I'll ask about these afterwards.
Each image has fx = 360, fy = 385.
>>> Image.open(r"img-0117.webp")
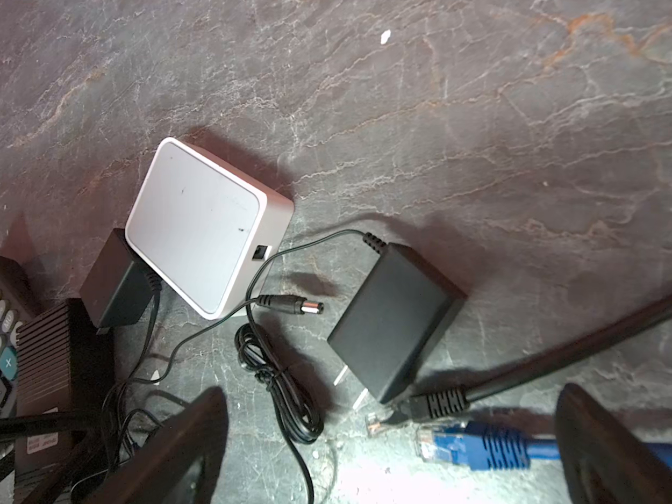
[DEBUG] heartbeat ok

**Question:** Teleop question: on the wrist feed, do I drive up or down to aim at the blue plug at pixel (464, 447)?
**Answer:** down

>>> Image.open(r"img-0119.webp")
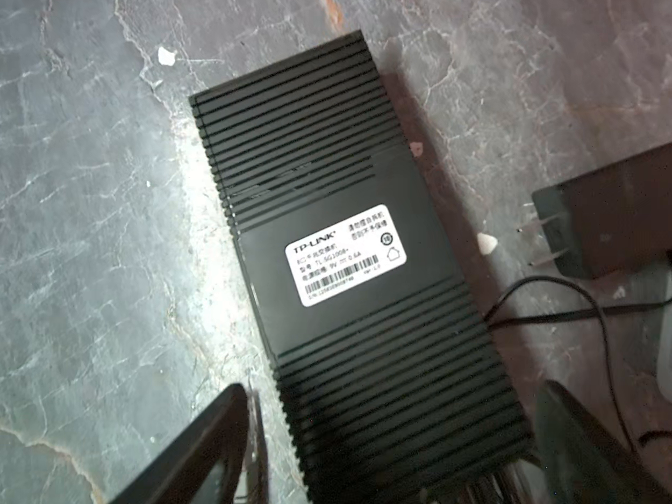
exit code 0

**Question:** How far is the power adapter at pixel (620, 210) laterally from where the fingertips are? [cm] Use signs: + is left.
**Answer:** -8.6

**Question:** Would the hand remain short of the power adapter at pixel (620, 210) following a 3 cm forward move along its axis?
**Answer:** yes

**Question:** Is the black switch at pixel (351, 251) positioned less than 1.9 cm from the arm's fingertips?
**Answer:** no

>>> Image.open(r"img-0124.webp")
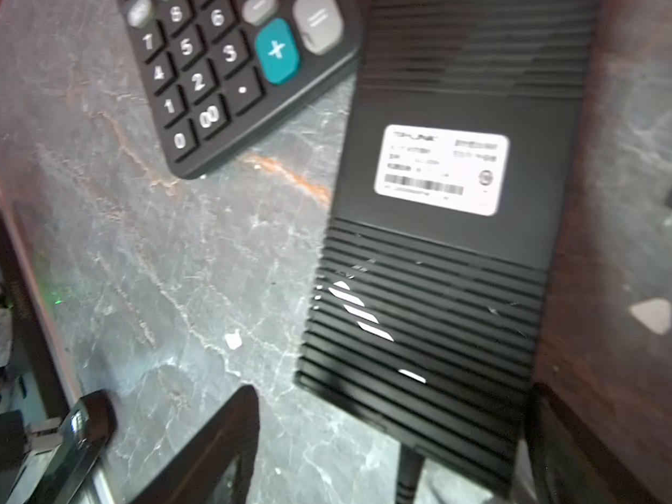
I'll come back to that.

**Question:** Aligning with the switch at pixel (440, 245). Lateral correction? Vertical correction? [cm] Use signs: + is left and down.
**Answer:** -1.6, -3.3

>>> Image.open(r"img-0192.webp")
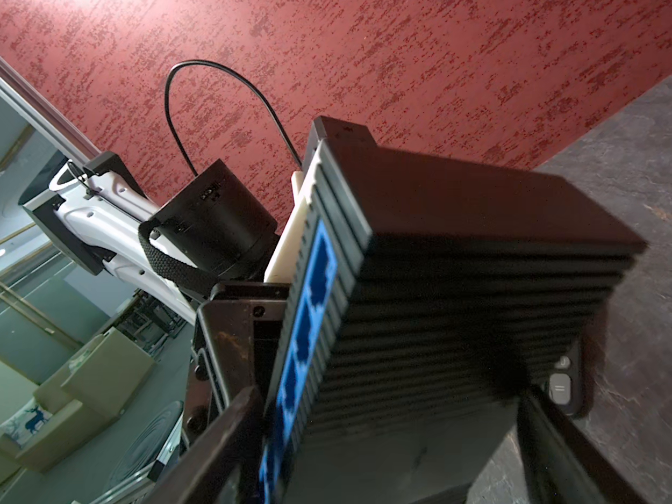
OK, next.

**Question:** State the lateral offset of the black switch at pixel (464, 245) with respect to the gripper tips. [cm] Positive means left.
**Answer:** -1.2

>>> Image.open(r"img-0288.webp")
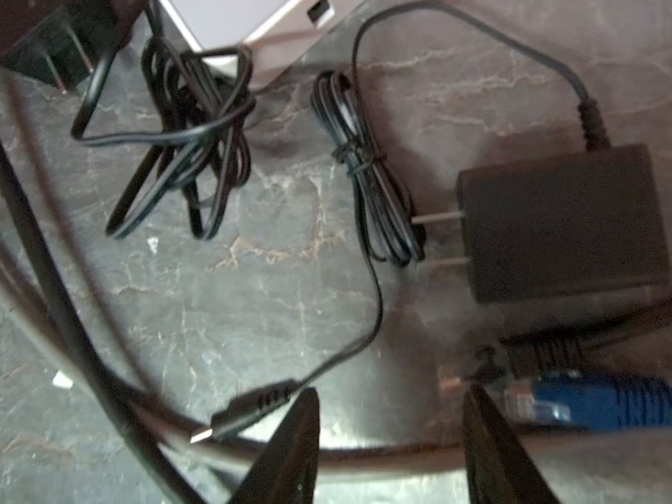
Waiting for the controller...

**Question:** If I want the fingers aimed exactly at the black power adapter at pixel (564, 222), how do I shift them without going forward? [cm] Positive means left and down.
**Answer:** -4.8, -4.0

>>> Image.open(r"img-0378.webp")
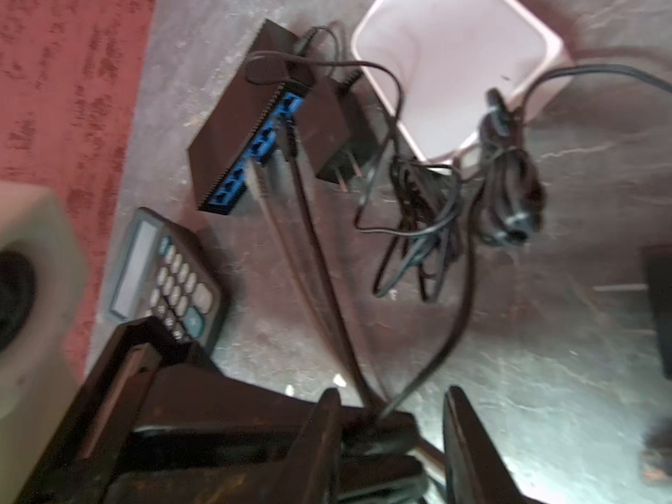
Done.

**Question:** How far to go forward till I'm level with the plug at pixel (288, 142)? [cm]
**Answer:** 18.0

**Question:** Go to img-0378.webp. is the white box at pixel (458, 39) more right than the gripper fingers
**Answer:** yes

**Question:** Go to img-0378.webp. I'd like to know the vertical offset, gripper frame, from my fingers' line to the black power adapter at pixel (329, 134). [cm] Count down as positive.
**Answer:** -2.5

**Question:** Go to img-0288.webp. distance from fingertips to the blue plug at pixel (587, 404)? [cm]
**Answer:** 5.9

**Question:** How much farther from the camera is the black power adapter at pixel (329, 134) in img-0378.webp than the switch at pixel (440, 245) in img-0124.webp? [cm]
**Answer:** 11.1

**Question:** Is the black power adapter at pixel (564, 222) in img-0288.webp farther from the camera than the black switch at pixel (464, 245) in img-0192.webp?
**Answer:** yes

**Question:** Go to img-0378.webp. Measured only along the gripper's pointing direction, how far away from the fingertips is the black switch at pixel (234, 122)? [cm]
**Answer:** 21.9

